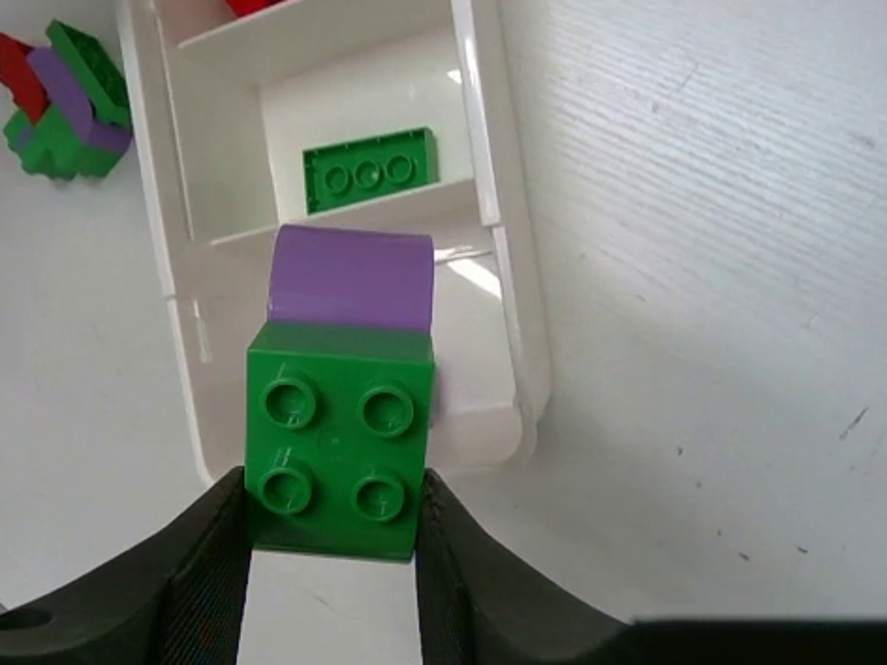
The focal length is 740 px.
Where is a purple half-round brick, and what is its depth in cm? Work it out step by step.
Location: (354, 278)
Edges: (273, 272), (432, 284)
Apparent size = sqrt((432 - 273)^2 + (284 - 272)^2) = 159 px
Real size: about 3.1 cm
Depth = focal length * real size / apparent size = 740 * 3.1 / 159 = 14.4 cm
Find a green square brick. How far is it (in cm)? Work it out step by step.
Location: (337, 393)
Edges: (327, 552), (343, 328)
Apparent size = sqrt((343 - 327)^2 + (552 - 328)^2) = 225 px
Real size: about 4.2 cm
Depth = focal length * real size / apparent size = 740 * 4.2 / 225 = 13.8 cm
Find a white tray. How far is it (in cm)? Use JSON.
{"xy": [391, 49], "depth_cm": 34.5}
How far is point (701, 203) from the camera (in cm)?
30.6
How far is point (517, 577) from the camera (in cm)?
9.2
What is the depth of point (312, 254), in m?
0.145
